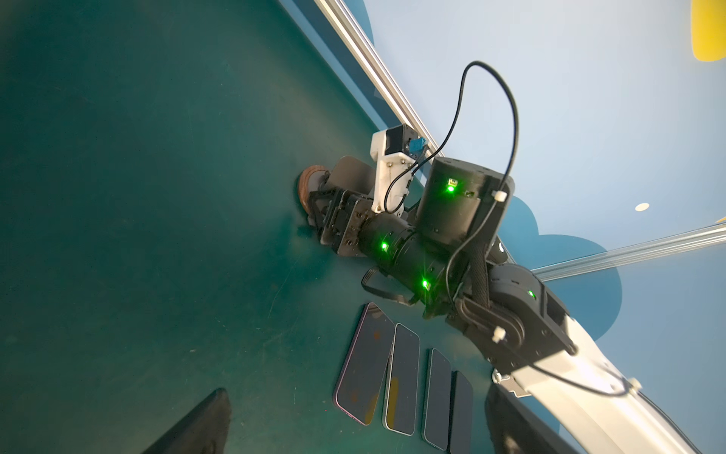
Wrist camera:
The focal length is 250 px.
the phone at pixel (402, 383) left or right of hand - Right.
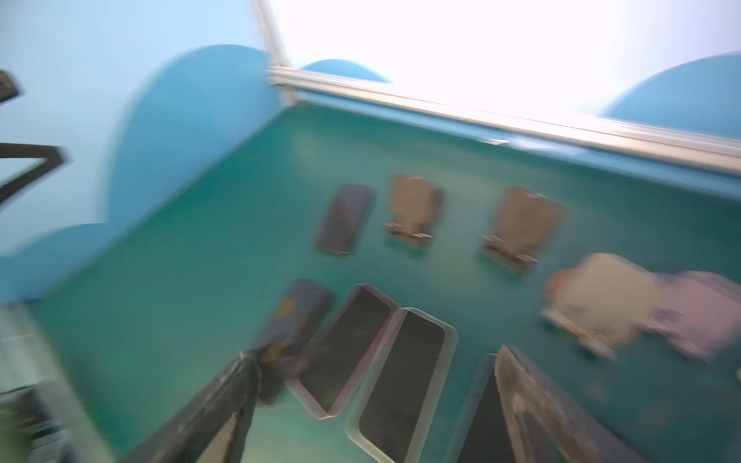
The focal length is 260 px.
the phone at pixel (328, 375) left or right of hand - Left.
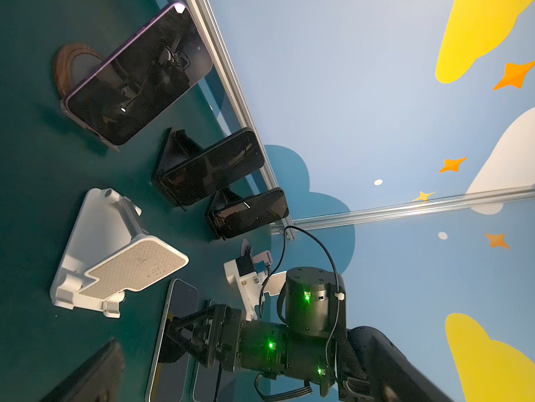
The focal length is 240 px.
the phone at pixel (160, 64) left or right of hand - Left.
